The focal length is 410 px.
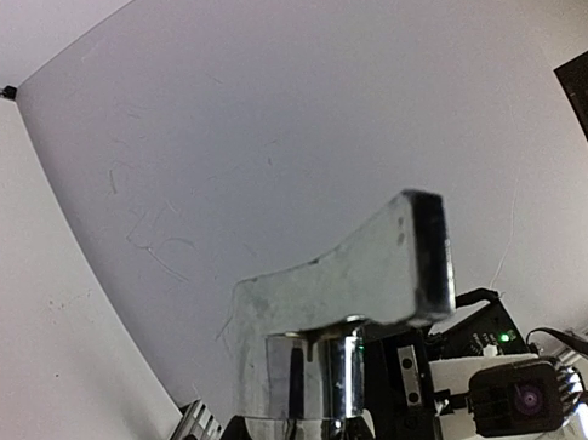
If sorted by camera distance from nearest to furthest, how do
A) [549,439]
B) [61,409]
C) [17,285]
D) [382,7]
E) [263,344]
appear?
[263,344], [61,409], [17,285], [382,7], [549,439]

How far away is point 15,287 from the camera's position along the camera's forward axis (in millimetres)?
483

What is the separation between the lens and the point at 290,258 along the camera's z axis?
0.723 meters

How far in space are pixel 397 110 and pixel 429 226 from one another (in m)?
0.689

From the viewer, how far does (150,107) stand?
0.715 meters

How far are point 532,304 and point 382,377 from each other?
65.0 centimetres

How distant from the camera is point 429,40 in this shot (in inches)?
26.68

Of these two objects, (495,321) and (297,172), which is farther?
(297,172)

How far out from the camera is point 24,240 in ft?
1.804

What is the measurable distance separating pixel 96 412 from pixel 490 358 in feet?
1.720

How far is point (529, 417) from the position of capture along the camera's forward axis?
15.8cm

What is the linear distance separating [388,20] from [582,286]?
653 millimetres

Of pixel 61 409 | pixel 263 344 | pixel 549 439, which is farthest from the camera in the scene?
pixel 549 439

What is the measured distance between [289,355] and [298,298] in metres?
0.012

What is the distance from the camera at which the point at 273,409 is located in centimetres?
7.6

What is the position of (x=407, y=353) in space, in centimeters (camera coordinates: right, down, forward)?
(6.2, 7.3, 21.3)

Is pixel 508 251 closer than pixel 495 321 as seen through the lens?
No

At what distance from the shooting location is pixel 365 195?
2.320 ft

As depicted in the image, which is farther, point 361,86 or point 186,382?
point 186,382

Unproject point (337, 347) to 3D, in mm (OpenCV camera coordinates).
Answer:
(8, 24, 76)

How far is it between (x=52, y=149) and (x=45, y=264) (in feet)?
0.869

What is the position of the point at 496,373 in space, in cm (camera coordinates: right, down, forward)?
(10.0, 7.6, 17.8)

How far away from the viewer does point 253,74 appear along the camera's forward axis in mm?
702
